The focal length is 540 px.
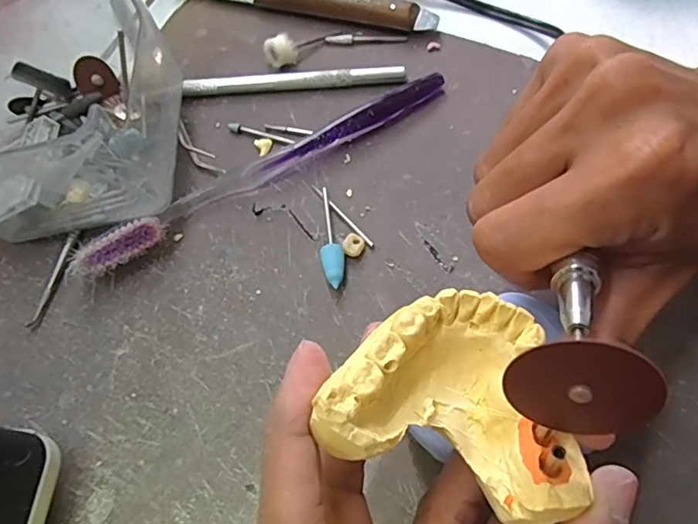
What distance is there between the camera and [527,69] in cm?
27.9

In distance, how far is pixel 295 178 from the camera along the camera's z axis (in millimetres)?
260

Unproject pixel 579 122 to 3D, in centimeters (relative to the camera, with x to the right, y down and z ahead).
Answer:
(6.3, -3.8, 14.6)

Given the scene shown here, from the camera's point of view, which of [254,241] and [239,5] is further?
[239,5]

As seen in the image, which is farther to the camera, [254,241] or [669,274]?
[254,241]

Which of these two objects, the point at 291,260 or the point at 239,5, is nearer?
the point at 291,260

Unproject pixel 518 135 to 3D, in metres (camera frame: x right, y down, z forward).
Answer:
(0.054, -0.041, 0.172)

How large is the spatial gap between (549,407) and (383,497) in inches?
3.56

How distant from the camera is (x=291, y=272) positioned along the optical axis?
238 millimetres

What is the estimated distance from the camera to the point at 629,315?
154 millimetres

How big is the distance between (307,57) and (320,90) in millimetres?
28

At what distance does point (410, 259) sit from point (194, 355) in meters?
0.100

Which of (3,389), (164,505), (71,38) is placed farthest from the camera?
(71,38)

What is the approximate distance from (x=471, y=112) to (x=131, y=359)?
196 mm

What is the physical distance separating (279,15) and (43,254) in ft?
0.573

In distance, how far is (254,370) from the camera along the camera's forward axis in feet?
0.724

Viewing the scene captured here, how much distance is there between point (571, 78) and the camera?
0.158m

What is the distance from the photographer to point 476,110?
271 mm

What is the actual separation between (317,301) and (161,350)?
2.64 inches

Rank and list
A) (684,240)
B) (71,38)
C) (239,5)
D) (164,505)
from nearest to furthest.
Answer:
(684,240), (164,505), (71,38), (239,5)

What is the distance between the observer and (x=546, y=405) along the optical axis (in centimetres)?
12.8

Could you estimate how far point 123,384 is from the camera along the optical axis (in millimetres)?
221

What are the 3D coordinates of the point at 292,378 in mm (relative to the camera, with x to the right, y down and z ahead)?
(-14, 28, 133)
